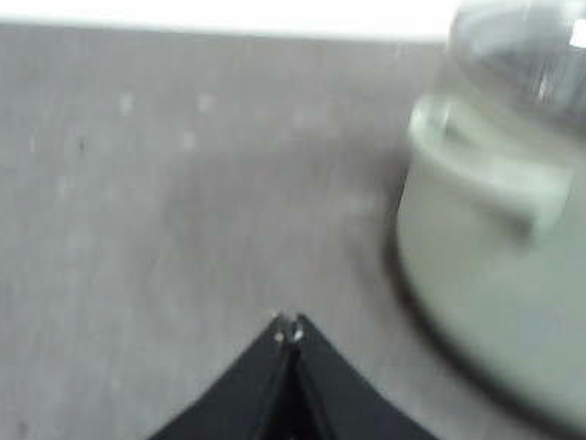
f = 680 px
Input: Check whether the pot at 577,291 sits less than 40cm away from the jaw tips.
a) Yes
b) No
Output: a
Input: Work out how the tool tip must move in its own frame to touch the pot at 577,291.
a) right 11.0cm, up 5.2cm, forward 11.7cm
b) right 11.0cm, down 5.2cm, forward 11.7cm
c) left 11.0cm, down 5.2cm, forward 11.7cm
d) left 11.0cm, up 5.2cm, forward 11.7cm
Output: b
